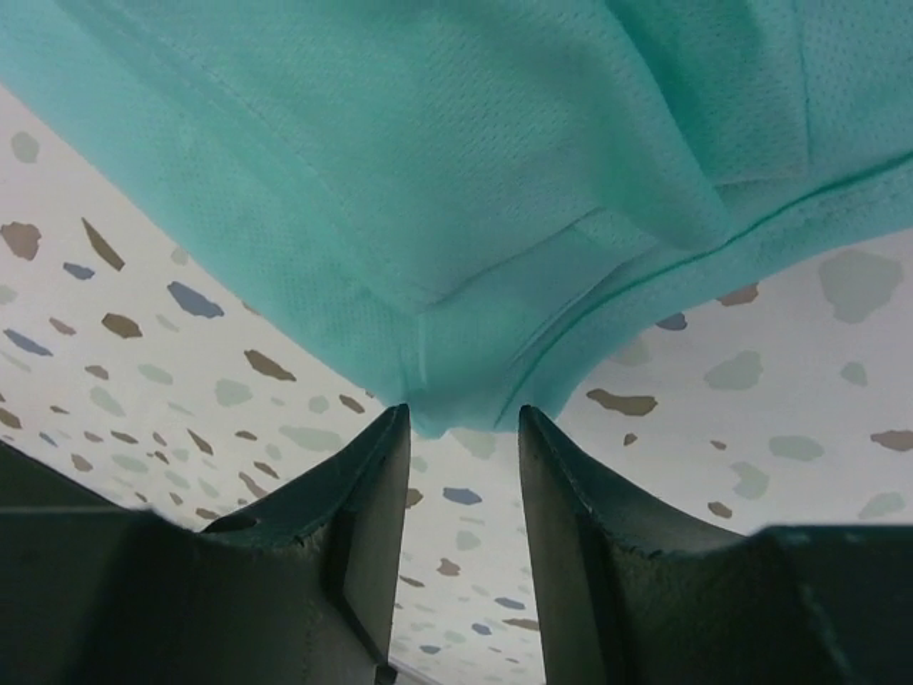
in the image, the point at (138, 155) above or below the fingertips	Above.
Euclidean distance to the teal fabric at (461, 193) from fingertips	0.063 m.
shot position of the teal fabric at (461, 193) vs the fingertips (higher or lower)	Higher.
